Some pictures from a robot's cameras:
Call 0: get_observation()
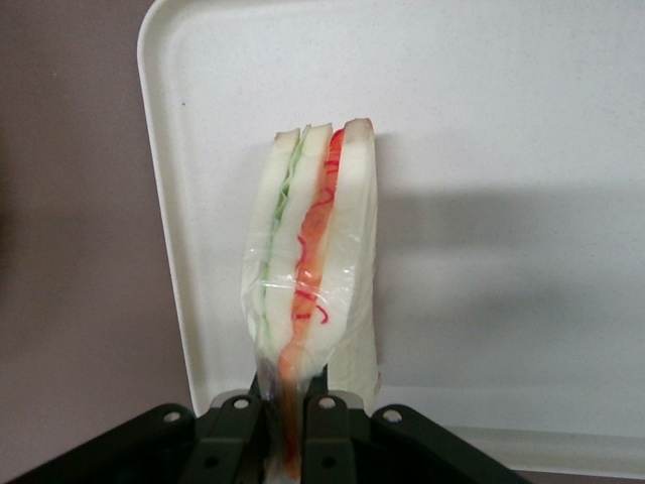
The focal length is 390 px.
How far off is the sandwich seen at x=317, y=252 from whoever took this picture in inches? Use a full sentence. The camera sees the sandwich seen at x=317, y=252 at a depth of 5.8 in.
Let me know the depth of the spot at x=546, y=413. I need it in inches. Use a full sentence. The camera sees the spot at x=546, y=413 at a depth of 9.0 in.
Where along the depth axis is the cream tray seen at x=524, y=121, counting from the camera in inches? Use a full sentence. The range from the camera to the cream tray seen at x=524, y=121 is 7.4 in.
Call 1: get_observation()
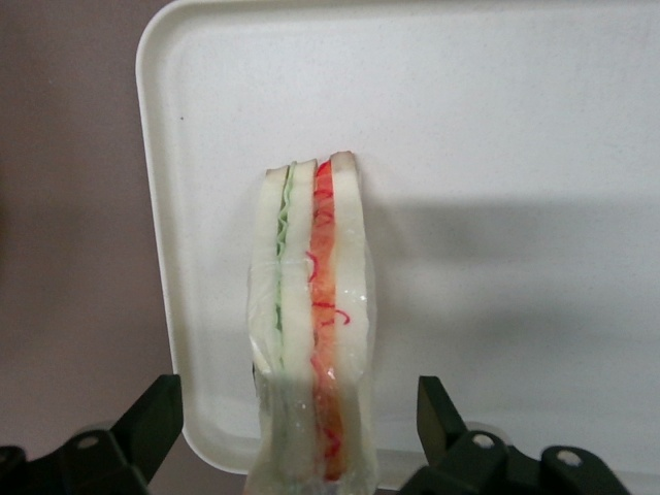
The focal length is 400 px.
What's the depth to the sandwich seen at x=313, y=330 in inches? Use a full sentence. The photo places the sandwich seen at x=313, y=330 at a depth of 6.0 in.
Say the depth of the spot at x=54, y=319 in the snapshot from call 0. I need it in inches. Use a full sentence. Measured from the camera, the spot at x=54, y=319 in the snapshot from call 0 is 10.3 in away.
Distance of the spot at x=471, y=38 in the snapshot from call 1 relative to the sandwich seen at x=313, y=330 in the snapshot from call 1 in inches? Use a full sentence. Measured point to point, the sandwich seen at x=313, y=330 in the snapshot from call 1 and the spot at x=471, y=38 in the snapshot from call 1 are 5.8 in apart.
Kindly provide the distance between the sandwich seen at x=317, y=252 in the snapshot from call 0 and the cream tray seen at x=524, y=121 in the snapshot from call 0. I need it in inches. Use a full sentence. The vector from the sandwich seen at x=317, y=252 in the snapshot from call 0 to the cream tray seen at x=524, y=121 in the snapshot from call 0 has a length of 4.9 in.
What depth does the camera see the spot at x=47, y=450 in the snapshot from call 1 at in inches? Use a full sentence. In camera coordinates, the spot at x=47, y=450 in the snapshot from call 1 has a depth of 11.2 in.
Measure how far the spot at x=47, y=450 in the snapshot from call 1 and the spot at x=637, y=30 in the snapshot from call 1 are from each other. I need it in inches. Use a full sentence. Measured point to point, the spot at x=47, y=450 in the snapshot from call 1 and the spot at x=637, y=30 in the snapshot from call 1 are 16.8 in apart.
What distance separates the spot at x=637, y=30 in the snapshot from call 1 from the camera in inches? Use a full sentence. The z-distance from the camera to the spot at x=637, y=30 in the snapshot from call 1 is 6.8 in.
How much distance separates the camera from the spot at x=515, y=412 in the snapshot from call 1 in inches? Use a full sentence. The depth at the spot at x=515, y=412 in the snapshot from call 1 is 8.9 in.
